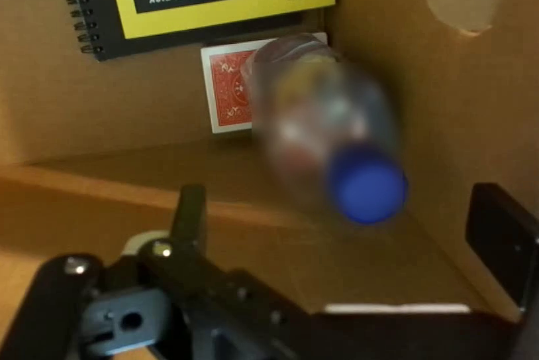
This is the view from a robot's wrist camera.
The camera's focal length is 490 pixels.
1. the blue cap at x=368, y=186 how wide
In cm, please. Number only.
3.2
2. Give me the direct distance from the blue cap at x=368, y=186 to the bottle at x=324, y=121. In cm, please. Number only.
4.8
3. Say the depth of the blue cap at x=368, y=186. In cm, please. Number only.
19.0
